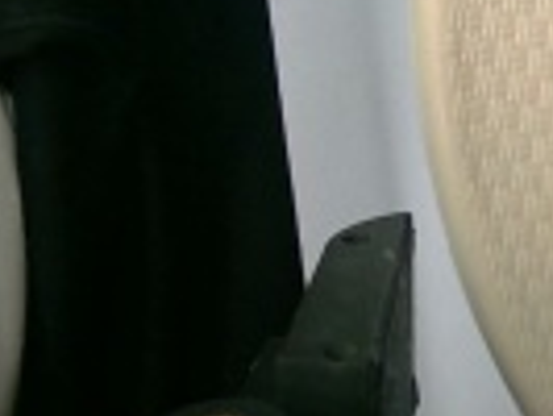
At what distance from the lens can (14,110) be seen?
0.701 ft

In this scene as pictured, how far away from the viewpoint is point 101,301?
212 millimetres

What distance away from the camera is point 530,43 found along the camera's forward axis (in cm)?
7.2

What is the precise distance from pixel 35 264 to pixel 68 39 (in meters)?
0.049

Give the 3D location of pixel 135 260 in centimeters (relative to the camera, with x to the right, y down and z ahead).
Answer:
(-3.0, 1.2, 21.4)

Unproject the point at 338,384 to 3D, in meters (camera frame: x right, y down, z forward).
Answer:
(0.005, 0.014, 0.073)

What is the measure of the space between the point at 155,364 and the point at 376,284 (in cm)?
13.4

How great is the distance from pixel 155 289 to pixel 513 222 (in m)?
0.147

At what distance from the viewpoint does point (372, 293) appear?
84 millimetres

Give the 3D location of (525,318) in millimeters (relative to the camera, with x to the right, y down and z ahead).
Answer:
(22, 10, 77)

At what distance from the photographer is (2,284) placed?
0.208m

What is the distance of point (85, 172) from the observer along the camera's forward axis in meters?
0.212

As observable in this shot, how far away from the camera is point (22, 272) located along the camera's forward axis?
0.700 ft

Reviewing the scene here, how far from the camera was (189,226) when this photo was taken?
214 mm

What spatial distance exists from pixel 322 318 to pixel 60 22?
14.5 centimetres

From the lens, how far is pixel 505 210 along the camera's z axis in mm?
75
